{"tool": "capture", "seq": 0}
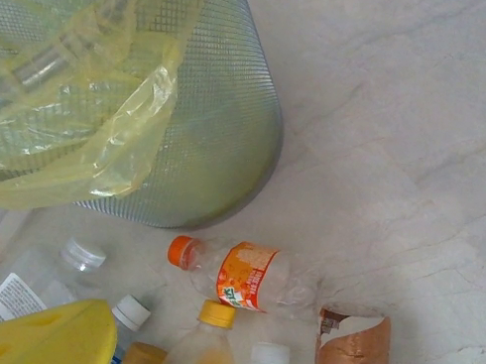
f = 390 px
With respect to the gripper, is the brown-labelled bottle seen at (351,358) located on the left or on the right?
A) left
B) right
B) right

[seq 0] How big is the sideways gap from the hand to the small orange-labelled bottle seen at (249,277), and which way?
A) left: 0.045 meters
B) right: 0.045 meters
A) left: 0.045 meters

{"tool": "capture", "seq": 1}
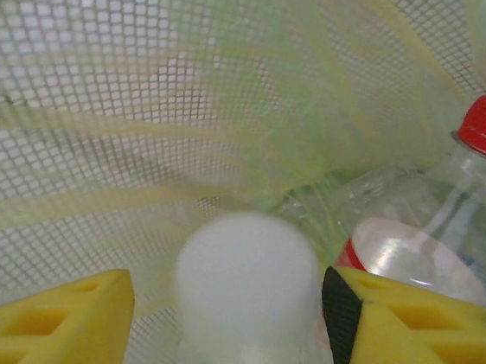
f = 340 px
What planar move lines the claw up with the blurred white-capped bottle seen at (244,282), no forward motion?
Right: 0.004 meters, then up: 0.004 meters

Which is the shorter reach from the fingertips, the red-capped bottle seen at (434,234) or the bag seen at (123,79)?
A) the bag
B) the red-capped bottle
A) the bag

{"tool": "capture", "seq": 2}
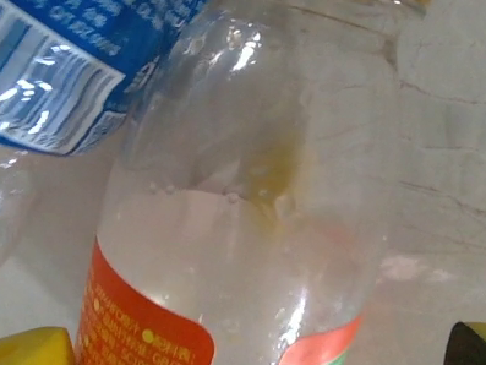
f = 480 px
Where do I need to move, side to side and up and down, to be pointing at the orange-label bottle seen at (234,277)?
Left: 0.005 meters, then up: 0.020 meters

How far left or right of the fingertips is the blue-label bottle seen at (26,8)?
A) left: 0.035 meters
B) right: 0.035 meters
A) left: 0.035 meters

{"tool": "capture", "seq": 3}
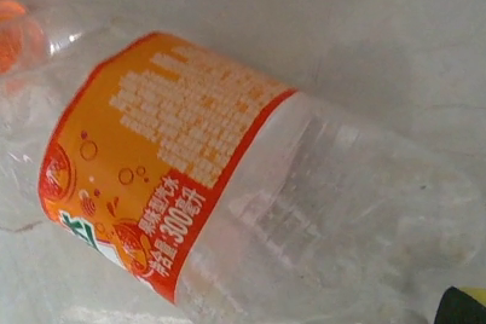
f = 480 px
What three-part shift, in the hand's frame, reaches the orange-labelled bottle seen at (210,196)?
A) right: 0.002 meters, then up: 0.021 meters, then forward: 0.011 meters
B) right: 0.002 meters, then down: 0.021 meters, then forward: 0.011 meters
A) right: 0.002 meters, then up: 0.021 meters, then forward: 0.011 meters

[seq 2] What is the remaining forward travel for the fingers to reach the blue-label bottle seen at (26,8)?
0.005 meters

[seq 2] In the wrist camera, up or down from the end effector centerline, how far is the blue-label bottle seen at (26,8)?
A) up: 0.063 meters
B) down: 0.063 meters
A) up: 0.063 meters

